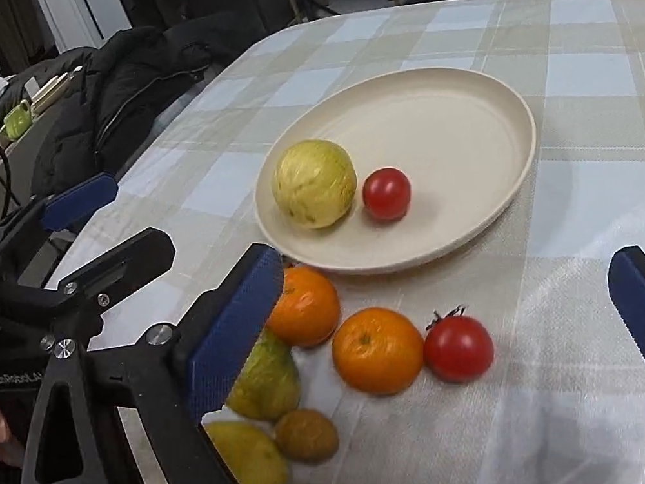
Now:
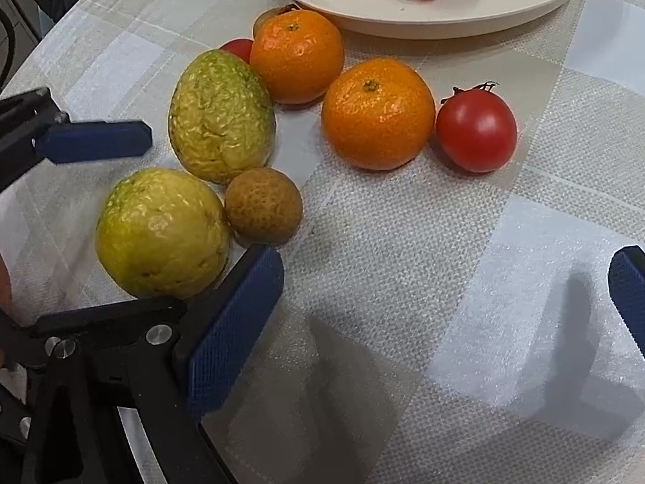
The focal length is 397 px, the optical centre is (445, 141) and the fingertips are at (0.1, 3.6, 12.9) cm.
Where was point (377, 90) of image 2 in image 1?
[371, 342]
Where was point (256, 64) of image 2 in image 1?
[270, 325]
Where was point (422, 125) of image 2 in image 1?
[413, 358]
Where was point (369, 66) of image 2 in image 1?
[360, 320]
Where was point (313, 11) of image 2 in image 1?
[303, 267]
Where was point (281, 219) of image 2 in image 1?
[322, 447]
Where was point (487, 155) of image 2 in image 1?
[473, 366]
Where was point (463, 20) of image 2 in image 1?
[429, 252]
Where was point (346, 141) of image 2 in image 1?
[357, 383]
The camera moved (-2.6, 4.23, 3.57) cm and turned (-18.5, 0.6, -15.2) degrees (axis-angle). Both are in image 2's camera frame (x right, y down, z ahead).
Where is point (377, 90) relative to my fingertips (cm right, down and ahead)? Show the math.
Same point in image 1: (371, 342)
Lens distortion: too large to triangulate
Depth by eye ≈ 14.3 cm
Right of the camera = (x - centre x) * depth / focal length = (377 - 445) * 14.3 / 397 = -2.4 cm
Down from the camera = (y - centre y) * depth / focal length = (90 - 141) * 14.3 / 397 = -1.8 cm
Offset = (right, down, depth) - fingertips = (-2.4, -1.8, 14.3) - (0.1, 3.6, 12.9) = (-2.5, -5.4, 1.4) cm
Between the fingers? no
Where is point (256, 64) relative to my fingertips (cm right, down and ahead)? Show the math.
Same point in image 1: (270, 325)
Lens distortion: too large to triangulate
Depth by eye ≈ 16.0 cm
Right of the camera ≈ -8.4 cm
Down from the camera ≈ -3.4 cm
Offset = (right, down, depth) - fingertips = (-8.4, -3.4, 16.0) - (0.1, 3.6, 12.9) = (-8.5, -7.0, 3.1) cm
Between the fingers? no
